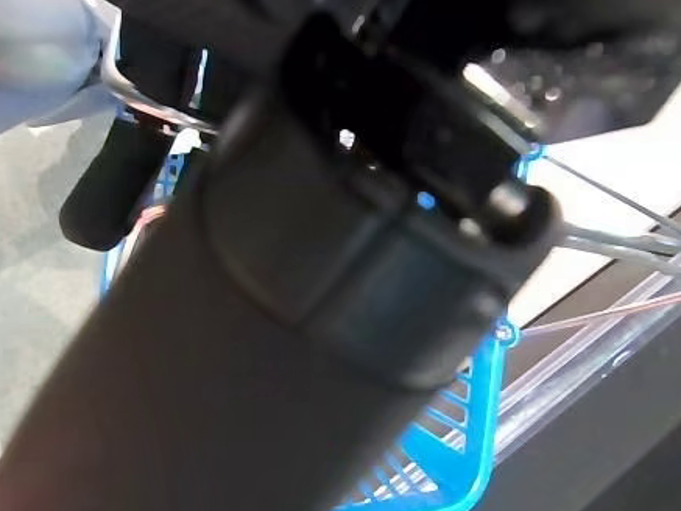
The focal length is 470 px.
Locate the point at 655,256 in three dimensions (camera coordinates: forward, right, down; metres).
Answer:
(0.615, 0.403, 0.001)

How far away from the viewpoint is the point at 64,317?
469mm

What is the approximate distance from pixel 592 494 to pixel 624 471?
0.047 meters

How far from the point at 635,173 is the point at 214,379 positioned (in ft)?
2.364

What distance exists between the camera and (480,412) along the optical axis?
297 millimetres

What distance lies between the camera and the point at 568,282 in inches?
24.61

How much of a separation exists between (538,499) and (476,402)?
302 millimetres

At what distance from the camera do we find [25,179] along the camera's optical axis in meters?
0.438

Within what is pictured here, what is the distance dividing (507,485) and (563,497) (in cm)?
8.0

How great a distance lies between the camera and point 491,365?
28.9 cm

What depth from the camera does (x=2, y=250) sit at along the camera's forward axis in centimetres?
44.3

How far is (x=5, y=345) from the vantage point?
1.503ft

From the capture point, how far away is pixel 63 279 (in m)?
0.463

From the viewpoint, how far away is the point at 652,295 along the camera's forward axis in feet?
1.832

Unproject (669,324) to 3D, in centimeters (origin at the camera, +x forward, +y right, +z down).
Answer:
(53.4, 36.4, 7.7)

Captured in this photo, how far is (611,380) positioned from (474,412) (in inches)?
12.06

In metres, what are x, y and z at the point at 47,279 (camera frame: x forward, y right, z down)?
(0.459, -0.290, 0.024)
